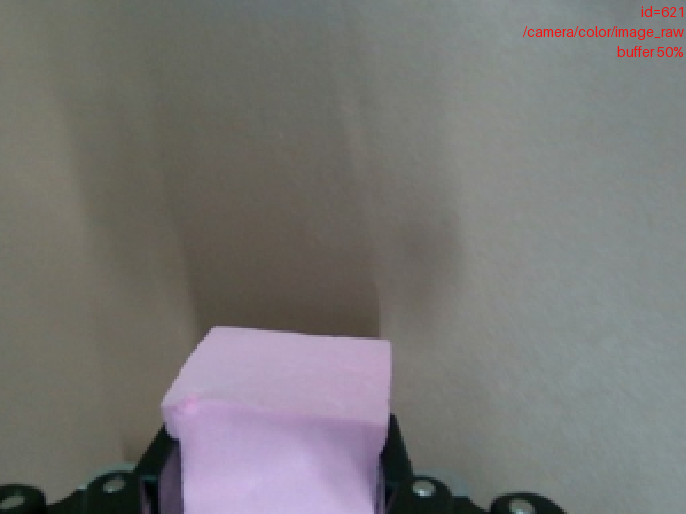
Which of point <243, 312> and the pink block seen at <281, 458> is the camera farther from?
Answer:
Point <243, 312>, I'd say.
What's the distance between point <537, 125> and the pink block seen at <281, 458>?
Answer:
About 0.135 m apart.
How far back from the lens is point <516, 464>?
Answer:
Approximately 0.201 m.
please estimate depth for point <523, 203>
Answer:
About 0.187 m from the camera.
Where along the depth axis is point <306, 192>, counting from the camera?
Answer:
About 0.199 m.
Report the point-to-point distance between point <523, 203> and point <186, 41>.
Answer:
I'd say 0.138 m.
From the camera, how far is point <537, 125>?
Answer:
It's about 0.182 m away.
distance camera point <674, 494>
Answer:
Approximately 0.193 m.
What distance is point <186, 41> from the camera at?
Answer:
0.198 m.
